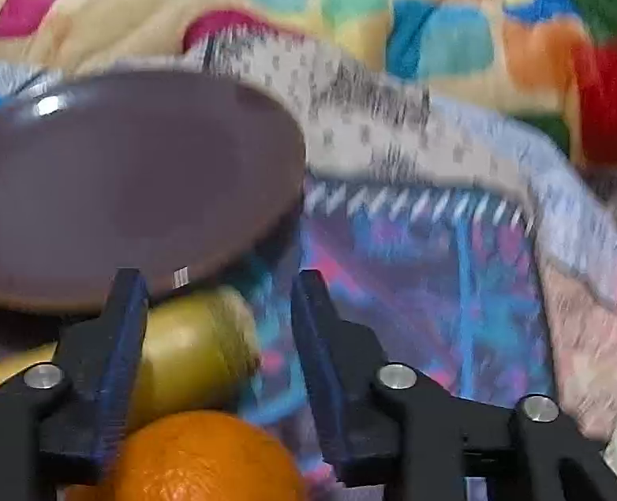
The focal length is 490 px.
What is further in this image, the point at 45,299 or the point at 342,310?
the point at 342,310

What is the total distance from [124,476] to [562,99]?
47.8 cm

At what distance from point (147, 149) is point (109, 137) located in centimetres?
2.7

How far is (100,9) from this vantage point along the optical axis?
0.467 meters

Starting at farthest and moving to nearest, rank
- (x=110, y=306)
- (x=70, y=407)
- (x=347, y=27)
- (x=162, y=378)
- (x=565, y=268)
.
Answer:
(x=347, y=27) → (x=565, y=268) → (x=162, y=378) → (x=110, y=306) → (x=70, y=407)

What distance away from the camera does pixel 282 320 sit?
0.182 m

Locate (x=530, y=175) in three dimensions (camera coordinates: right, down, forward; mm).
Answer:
(206, -59, 412)

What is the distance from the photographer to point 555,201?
0.403m

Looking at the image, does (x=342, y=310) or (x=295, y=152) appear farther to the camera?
(x=295, y=152)

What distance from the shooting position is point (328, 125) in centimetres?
25.7

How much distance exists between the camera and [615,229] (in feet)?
1.383

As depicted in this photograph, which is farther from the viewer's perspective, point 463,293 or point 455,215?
point 455,215

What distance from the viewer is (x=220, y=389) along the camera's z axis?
146 mm

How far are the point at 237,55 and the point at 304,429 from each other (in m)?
0.315

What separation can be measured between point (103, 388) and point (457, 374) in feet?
0.414

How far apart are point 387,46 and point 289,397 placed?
0.399 m

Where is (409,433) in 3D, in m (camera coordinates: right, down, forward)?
(0.016, 0.029, 0.071)

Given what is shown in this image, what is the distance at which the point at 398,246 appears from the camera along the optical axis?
20.8 centimetres

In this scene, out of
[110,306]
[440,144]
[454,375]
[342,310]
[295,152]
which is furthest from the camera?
[440,144]

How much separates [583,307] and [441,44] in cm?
29.1

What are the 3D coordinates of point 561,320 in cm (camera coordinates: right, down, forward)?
(20.8, 6.4, 35.9)

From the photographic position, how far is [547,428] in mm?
73

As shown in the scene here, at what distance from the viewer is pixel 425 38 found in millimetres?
468
